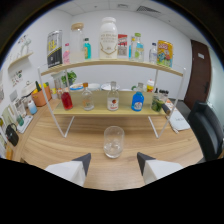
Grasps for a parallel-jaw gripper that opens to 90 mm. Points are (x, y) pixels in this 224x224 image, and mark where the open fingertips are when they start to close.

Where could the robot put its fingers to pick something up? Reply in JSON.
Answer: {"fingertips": [[101, 138], [126, 139]]}

